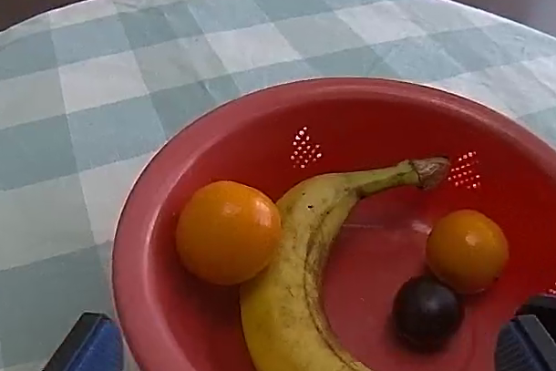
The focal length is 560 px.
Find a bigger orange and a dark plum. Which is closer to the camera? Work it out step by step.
Bigger orange: pixel (227, 230), depth ≈ 19.8 cm
Dark plum: pixel (427, 312), depth ≈ 22.0 cm
Comparison: 19.8 < 22.0
Closer: bigger orange
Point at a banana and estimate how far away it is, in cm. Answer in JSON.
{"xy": [316, 319], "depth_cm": 20.3}
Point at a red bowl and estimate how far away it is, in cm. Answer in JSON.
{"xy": [161, 319], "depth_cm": 16.9}
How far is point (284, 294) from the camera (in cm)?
20.8
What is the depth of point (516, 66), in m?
0.40
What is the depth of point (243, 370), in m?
0.20
